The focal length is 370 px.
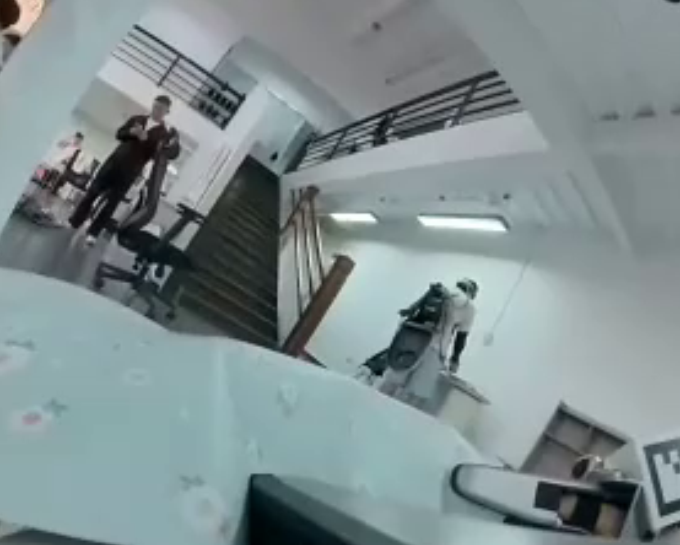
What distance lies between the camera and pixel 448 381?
10.505ft

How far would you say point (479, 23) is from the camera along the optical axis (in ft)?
6.153

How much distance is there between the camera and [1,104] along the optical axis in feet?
2.751

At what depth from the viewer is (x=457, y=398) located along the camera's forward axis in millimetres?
2946

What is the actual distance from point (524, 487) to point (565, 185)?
139.03 inches

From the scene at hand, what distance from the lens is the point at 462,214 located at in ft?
12.863

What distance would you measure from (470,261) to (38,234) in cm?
430.5

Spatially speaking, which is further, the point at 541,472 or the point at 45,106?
the point at 541,472

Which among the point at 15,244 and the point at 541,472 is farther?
the point at 541,472

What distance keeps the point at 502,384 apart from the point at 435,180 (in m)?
2.062

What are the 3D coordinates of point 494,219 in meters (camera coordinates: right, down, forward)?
(1.486, -0.507, 3.591)

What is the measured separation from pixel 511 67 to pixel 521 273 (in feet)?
7.318

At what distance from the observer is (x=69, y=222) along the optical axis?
3198mm

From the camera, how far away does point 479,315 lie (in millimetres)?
3859

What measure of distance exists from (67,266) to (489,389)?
3.584 metres

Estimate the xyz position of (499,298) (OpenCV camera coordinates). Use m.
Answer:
(1.630, 0.245, 3.803)

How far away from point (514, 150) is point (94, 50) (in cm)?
277.4

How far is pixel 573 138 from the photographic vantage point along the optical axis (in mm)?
2314

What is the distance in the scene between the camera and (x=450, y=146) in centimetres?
344.8

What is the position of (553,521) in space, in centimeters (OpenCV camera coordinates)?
(15.6, 16.4, 21.9)

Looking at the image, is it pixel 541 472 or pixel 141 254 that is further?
pixel 541 472

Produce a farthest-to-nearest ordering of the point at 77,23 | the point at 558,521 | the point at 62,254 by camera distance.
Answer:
1. the point at 62,254
2. the point at 77,23
3. the point at 558,521

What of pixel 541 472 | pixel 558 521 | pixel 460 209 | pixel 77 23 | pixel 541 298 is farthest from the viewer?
pixel 460 209
